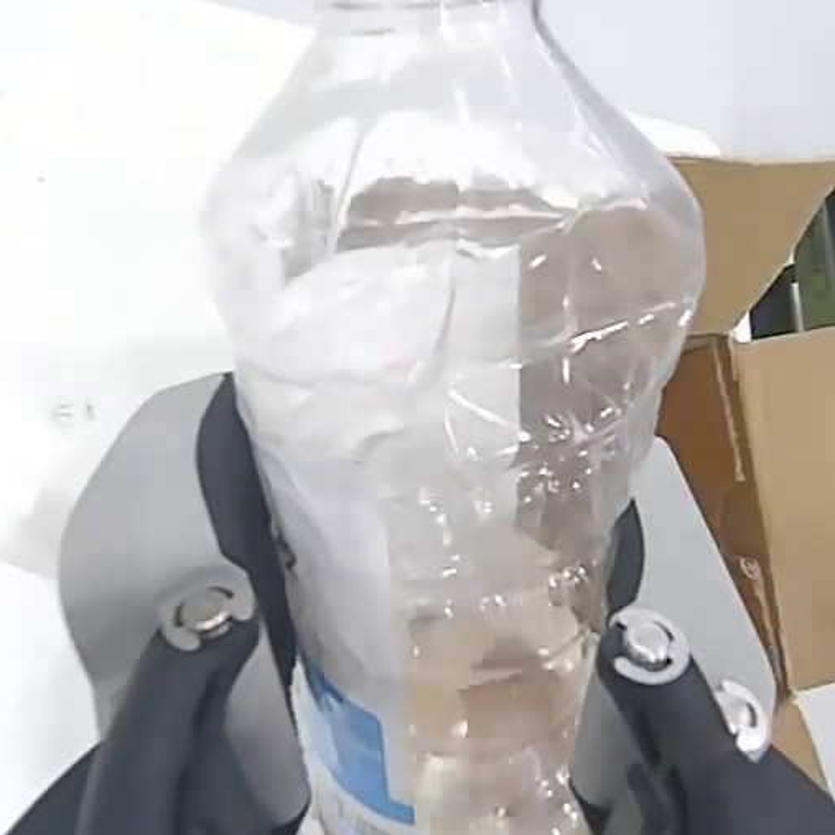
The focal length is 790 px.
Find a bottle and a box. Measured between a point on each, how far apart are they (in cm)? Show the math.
Bottle: at (458, 269), depth: about 8.5 cm
Box: at (794, 438), depth: about 50.0 cm
Offset across the image: about 22.5 cm
Depth offset = 50.0 - 8.5 = 41.5 cm
Distance = sqrt(offset across the image^2 + depth offset^2) = sqrt(22.5^2 + 41.5^2) = 47.2 cm
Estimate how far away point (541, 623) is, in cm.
11.1
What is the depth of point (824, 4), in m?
1.971
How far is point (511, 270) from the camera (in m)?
0.086
